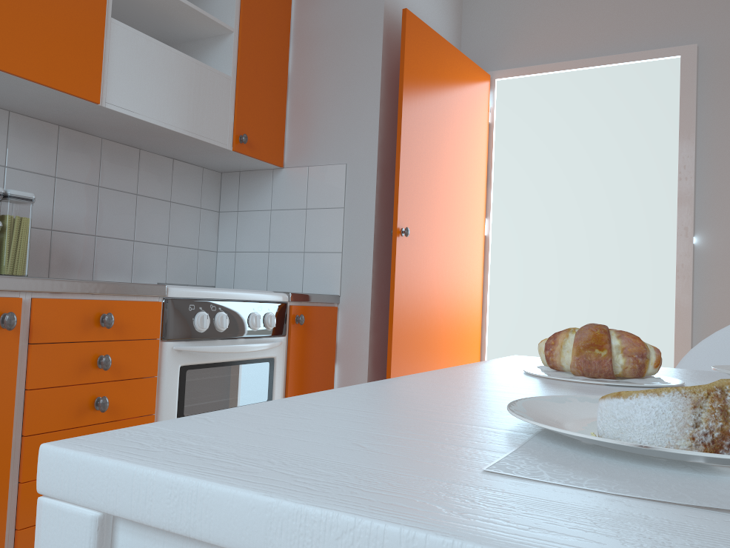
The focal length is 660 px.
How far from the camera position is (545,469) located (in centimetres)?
30

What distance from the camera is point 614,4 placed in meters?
3.16

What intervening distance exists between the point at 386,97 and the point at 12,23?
144 centimetres

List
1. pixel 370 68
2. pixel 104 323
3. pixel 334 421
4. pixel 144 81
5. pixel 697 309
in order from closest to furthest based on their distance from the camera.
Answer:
1. pixel 334 421
2. pixel 104 323
3. pixel 144 81
4. pixel 370 68
5. pixel 697 309

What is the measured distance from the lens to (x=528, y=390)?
1.95 feet

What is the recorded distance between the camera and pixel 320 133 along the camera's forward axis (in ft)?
9.20

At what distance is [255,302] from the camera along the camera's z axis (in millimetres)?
2207

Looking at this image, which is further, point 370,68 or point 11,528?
point 370,68

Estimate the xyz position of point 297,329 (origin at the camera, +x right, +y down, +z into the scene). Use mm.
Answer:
(-250, 208, 2439)

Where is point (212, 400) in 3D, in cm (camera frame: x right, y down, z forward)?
(-48, 39, 203)

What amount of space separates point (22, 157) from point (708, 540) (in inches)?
92.8

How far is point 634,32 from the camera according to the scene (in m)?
3.11

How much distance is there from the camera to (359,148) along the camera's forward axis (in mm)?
2711

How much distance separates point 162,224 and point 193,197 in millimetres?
228

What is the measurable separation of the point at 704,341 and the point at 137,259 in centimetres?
211

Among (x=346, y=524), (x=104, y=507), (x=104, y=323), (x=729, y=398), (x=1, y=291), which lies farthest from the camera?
(x=104, y=323)

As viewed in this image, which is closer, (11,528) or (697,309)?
(11,528)

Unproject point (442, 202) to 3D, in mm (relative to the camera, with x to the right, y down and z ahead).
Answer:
(343, -318, 2926)

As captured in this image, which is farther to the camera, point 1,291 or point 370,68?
point 370,68

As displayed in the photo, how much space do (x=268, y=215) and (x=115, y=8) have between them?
3.32ft

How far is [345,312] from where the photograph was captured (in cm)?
270

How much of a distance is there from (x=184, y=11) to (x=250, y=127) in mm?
496

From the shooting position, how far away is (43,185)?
7.31 feet
